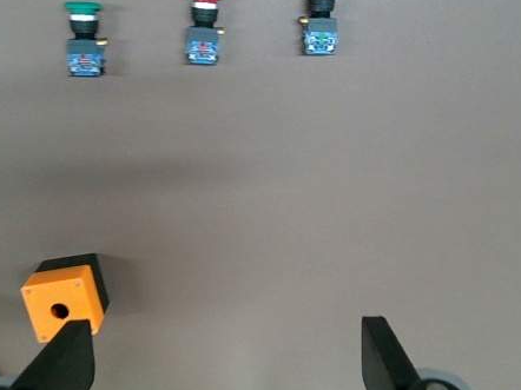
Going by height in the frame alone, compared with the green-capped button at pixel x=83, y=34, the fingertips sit lower.
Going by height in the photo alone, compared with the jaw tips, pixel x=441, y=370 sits lower.
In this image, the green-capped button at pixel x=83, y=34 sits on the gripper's left.
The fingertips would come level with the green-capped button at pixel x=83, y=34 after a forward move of 34.8 cm.
